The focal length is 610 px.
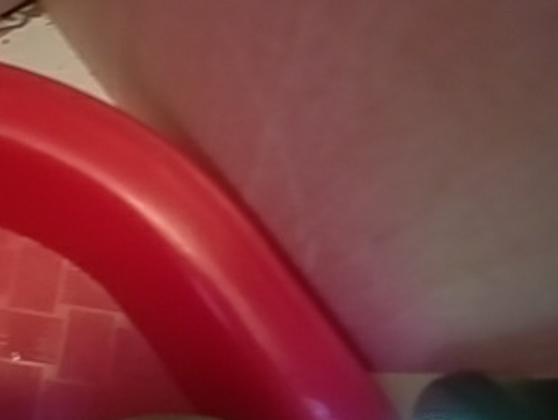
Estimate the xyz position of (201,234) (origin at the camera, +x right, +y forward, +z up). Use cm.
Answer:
(-0.9, 7.2, -0.3)

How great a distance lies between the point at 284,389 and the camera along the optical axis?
0.232ft

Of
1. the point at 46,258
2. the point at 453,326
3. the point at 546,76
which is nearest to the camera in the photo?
the point at 546,76

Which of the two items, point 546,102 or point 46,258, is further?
point 46,258

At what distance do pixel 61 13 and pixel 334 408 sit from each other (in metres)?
0.066

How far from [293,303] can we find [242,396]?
0.044 ft

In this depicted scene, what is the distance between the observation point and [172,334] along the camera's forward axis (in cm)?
7.8

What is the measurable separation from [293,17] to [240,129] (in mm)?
20

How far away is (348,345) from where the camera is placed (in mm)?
75

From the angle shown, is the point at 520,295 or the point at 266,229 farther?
the point at 266,229

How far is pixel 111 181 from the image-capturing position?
71 mm

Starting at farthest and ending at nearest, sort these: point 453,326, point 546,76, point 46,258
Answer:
point 46,258 → point 453,326 → point 546,76

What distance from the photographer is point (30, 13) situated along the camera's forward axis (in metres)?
0.093

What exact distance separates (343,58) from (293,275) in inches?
1.43

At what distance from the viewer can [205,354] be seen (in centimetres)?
7.5

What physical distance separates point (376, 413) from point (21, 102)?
56mm

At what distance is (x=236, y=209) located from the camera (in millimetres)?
74

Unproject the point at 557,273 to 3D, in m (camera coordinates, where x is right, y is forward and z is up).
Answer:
(0.018, 0.041, -0.004)

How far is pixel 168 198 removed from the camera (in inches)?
2.84

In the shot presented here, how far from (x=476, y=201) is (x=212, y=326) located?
3.9 cm

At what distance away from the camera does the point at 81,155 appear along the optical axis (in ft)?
0.233

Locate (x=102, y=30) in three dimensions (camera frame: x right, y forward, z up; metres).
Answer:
(-0.023, 0.076, 0.023)
